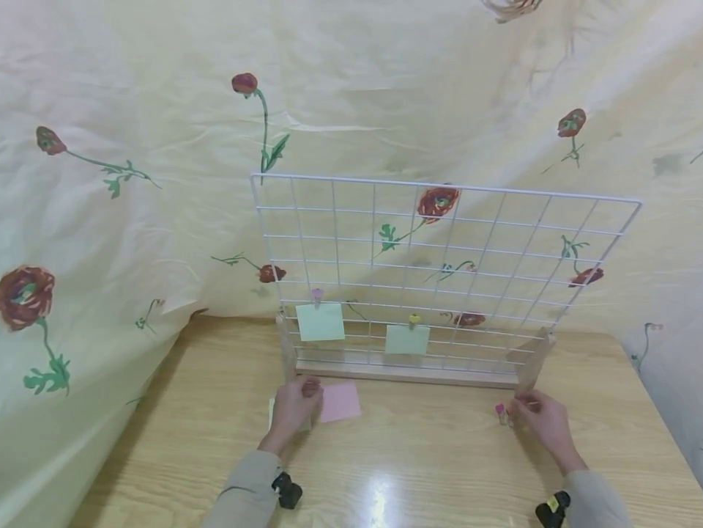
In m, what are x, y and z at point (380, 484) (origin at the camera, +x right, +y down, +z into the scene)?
(0.047, 0.397, 0.563)

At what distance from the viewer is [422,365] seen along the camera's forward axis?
69.8cm

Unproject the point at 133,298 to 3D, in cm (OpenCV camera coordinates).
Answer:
(-34.3, 6.1, 58.0)

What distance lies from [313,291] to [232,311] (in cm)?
33.6

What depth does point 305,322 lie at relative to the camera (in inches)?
23.59

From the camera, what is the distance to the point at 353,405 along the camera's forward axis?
0.675 metres

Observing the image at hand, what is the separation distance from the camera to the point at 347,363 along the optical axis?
711 millimetres

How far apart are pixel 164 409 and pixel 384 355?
43.0 centimetres

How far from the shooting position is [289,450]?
620mm

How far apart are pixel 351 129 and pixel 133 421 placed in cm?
68.9

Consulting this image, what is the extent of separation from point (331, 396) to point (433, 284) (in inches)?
12.40

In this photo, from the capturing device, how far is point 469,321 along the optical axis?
754 millimetres

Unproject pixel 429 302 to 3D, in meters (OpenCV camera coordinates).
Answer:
(0.171, 0.093, 0.744)

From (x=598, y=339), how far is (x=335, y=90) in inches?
30.85

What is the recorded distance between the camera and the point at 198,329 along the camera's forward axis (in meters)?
0.823

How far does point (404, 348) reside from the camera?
24.82 inches

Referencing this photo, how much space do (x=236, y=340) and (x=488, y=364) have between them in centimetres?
54.5

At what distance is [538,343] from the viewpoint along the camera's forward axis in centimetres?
57.8
